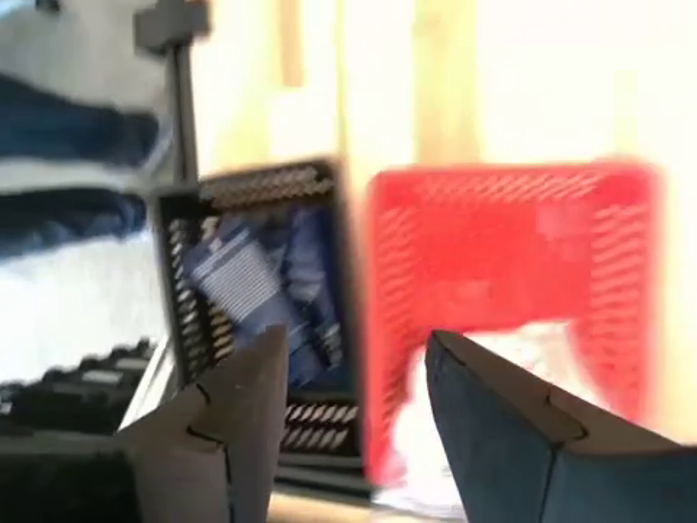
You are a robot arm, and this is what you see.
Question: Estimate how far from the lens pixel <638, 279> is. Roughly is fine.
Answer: Close to 200 mm.

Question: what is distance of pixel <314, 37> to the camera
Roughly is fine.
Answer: Roughly 278 mm.

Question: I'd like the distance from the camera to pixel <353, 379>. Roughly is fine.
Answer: The depth is 246 mm.

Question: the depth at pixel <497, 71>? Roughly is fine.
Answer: Close to 253 mm.

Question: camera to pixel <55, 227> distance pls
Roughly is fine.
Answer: It's about 935 mm away.

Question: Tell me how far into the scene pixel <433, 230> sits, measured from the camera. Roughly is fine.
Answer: Depth: 262 mm.

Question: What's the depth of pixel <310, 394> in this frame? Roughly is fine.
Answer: Approximately 264 mm.

